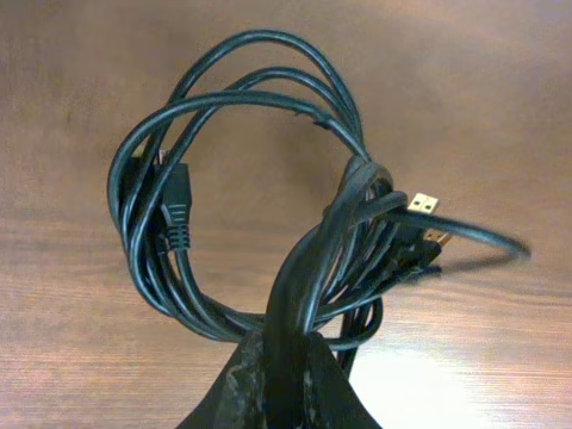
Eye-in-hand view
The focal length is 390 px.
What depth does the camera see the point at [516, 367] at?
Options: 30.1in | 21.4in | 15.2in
15.2in
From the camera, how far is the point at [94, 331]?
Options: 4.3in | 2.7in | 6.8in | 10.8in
10.8in
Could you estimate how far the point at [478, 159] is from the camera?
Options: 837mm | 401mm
401mm
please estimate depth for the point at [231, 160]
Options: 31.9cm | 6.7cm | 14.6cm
31.9cm
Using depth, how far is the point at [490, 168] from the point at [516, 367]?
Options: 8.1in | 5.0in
8.1in
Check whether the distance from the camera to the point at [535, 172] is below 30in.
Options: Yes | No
Yes
